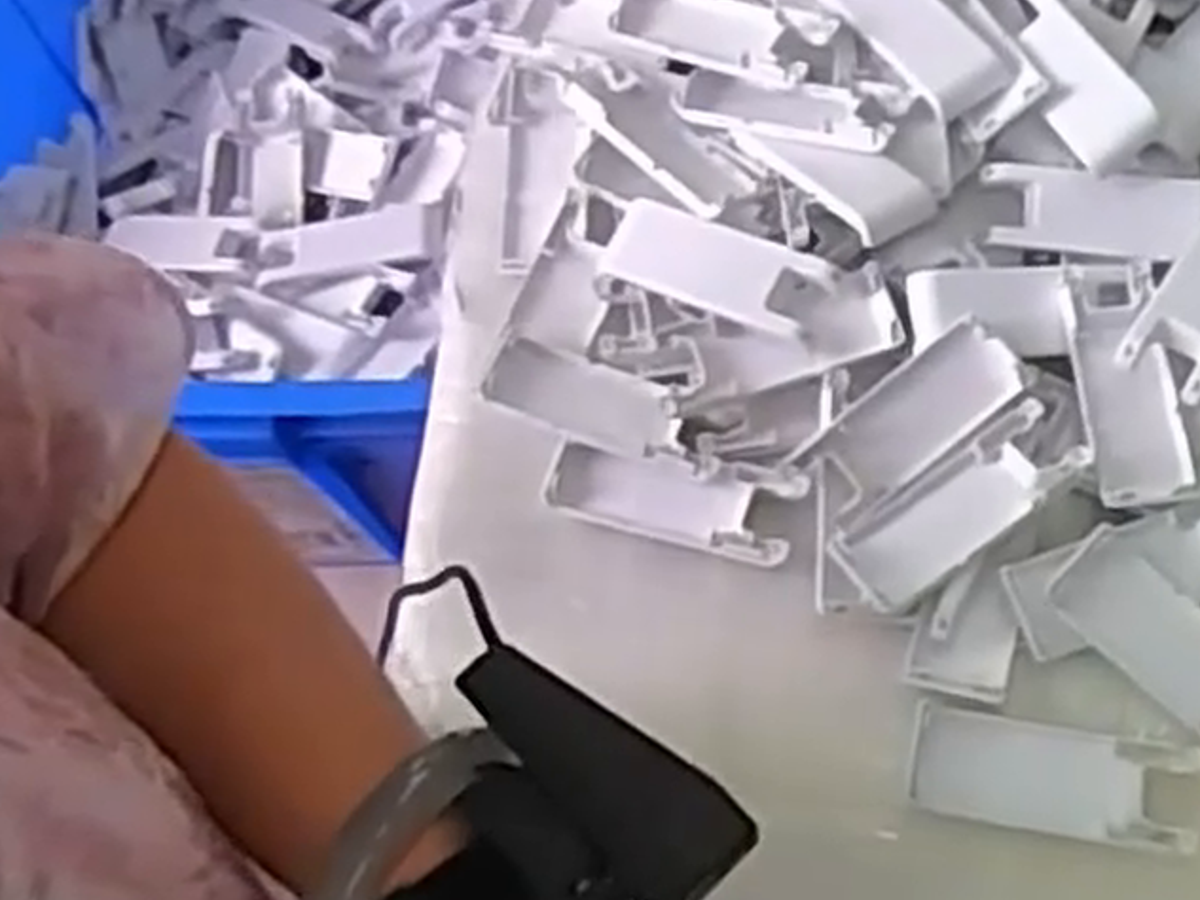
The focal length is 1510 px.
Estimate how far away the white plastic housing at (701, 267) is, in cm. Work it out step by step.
Opposite edges: (621, 215), (829, 288)
True span: about 9.2 cm
Apparent span = sqrt((829 - 621)^2 + (288 - 215)^2) = 220 px
Distance from the camera = focal length * true span / apparent span = 1510 * 9.2 / 220 = 63.1 cm
